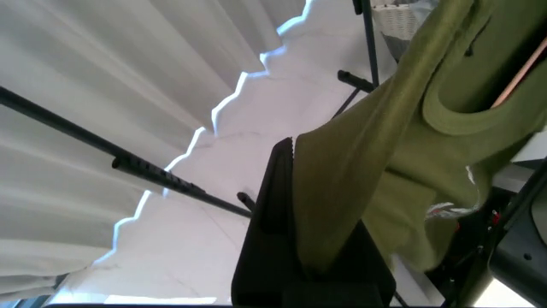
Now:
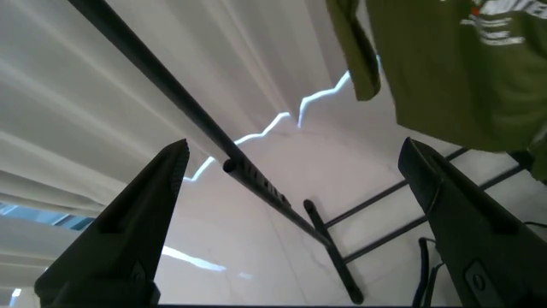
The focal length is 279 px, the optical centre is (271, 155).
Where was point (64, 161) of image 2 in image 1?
out of view
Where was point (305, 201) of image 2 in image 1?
[238, 194]
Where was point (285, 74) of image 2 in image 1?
[185, 93]
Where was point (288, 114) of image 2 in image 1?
[203, 128]
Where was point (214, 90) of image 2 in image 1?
[123, 126]
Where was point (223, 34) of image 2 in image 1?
[110, 74]
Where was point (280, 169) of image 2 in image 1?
[211, 177]
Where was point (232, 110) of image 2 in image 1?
[148, 140]
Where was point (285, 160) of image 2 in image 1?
[213, 167]
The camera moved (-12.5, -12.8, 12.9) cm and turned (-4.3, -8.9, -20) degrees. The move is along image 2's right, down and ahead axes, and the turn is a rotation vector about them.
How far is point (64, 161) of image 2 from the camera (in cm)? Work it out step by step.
In image 1: out of view, so can't triangulate
Depth by eye ≈ 103.7 cm
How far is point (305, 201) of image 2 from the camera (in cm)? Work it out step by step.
In image 1: (238, 194)
Lens distortion: small
Without the rotation = (238, 194) rotated by (4.3, 8.9, 20) degrees = (273, 167)
Disparity in y = 167 − 201 = -34 px
Pixels from centre = 167 − 155 = 12 px
Depth = (focal length × move down − pixels from centre × move ahead) ÷ disparity = (279 × (-12.8) − 12 × 12.9) ÷ (-34) = (-3571.2 − 154.8) ÷ (-34) = -3726 ÷ (-34) = 109.6 cm
